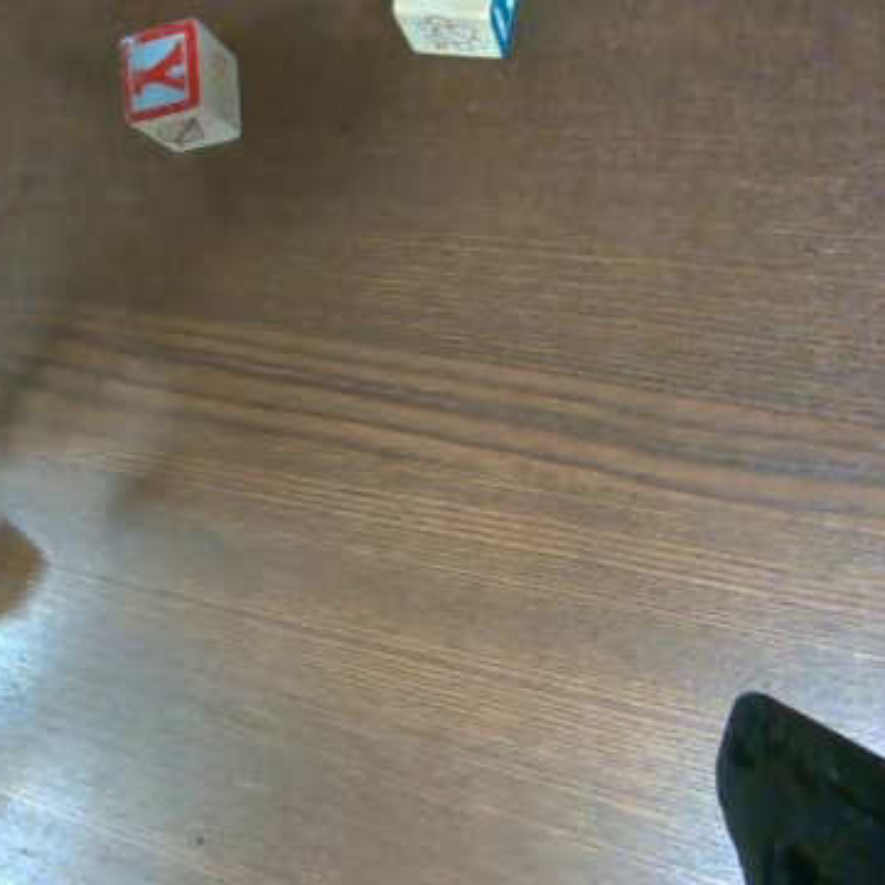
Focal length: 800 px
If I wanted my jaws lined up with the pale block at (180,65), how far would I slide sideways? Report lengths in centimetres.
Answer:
Looks like 5.4 centimetres to the left.
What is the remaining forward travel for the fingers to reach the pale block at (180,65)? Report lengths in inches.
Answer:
Approximately 9.0 inches.
